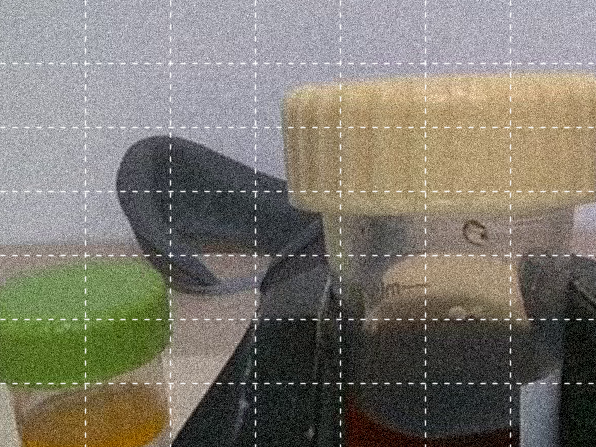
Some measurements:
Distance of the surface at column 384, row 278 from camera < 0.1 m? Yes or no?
yes
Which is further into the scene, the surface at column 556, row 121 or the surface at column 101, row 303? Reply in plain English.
When the surface at column 556, row 121 and the surface at column 101, row 303 are compared by camera distance, the farther is the surface at column 101, row 303.
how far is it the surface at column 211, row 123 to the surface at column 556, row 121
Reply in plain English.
The 3D distance between the surface at column 211, row 123 and the surface at column 556, row 121 comes to 0.525 m.
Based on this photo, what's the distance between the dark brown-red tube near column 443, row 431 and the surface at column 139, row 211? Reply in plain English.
Measured in 3D, the distance from the dark brown-red tube near column 443, row 431 to the surface at column 139, row 211 is 0.470 m.
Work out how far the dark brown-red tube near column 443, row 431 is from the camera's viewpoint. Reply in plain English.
The scene depth at the dark brown-red tube near column 443, row 431 is 0.076 m.
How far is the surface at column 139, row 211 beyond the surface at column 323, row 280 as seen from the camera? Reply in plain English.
The additional distance from the camera to the surface at column 139, row 211, beyond the surface at column 323, row 280, is 0.443 m.
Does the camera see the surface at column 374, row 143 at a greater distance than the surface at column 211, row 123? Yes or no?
no
